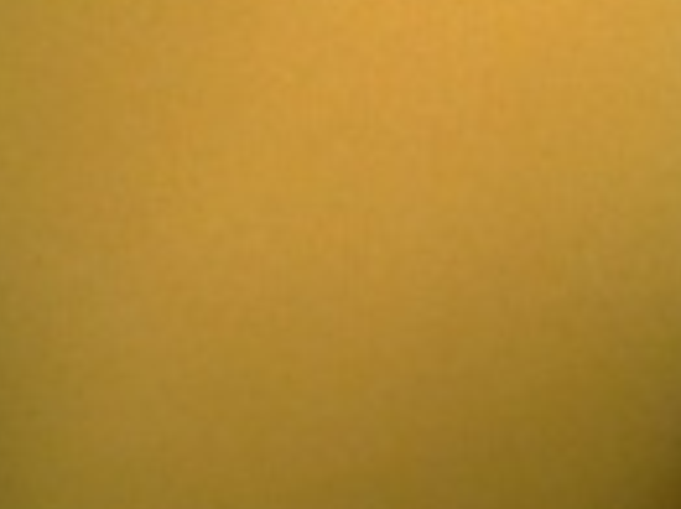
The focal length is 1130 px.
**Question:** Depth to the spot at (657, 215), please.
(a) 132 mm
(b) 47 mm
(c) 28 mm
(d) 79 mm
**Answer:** d

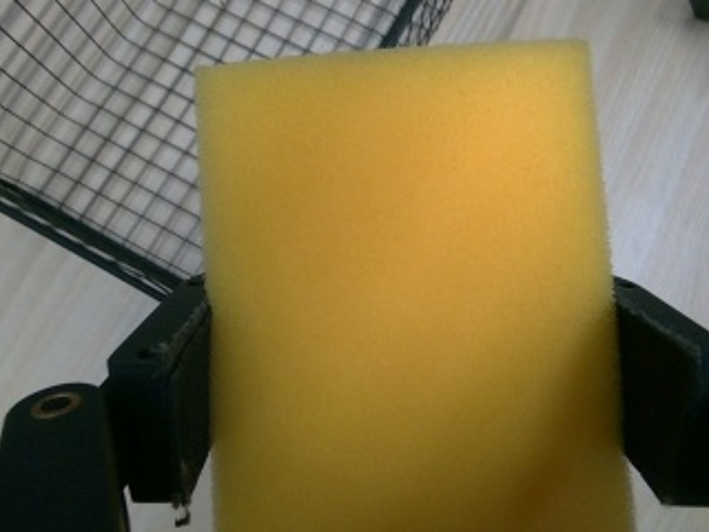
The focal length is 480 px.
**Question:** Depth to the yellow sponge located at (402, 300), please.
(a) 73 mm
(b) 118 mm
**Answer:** a

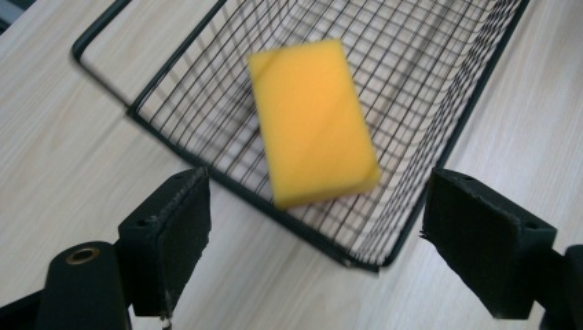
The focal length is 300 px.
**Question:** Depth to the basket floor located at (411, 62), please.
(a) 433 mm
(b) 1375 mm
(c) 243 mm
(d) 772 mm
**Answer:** c

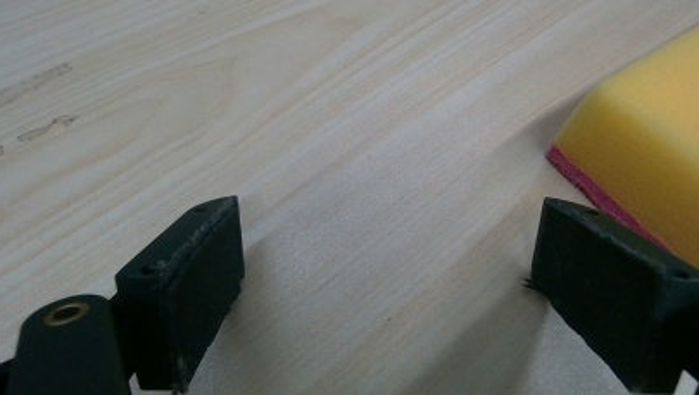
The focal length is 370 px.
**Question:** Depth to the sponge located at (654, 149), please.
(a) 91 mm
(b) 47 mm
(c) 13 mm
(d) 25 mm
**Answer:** a

